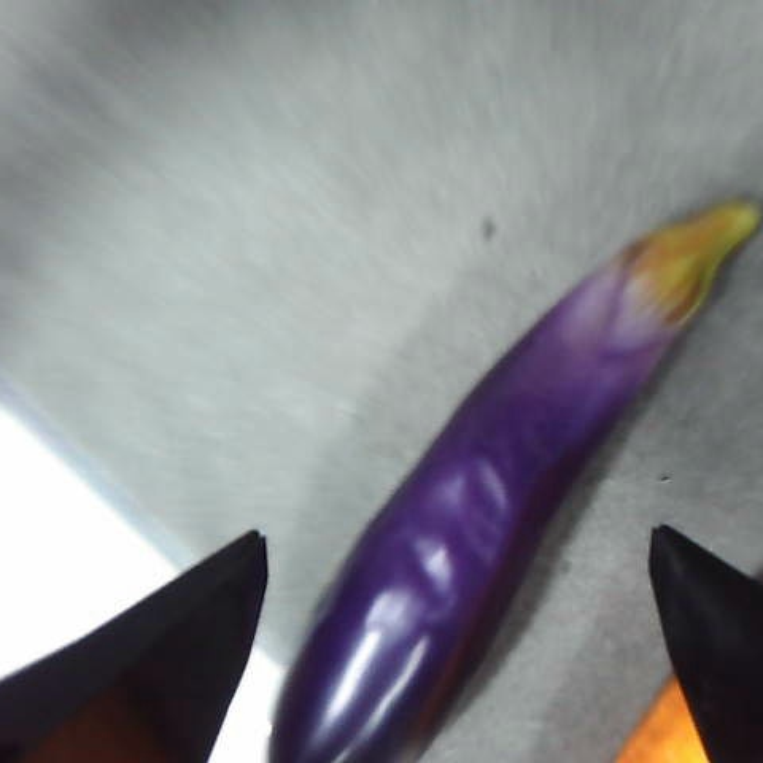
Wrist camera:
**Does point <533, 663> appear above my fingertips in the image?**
no

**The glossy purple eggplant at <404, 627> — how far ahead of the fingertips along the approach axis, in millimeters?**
40

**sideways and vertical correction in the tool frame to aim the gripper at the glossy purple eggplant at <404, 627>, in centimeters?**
left by 1.4, then down by 5.0

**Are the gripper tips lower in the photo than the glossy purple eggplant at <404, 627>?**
no

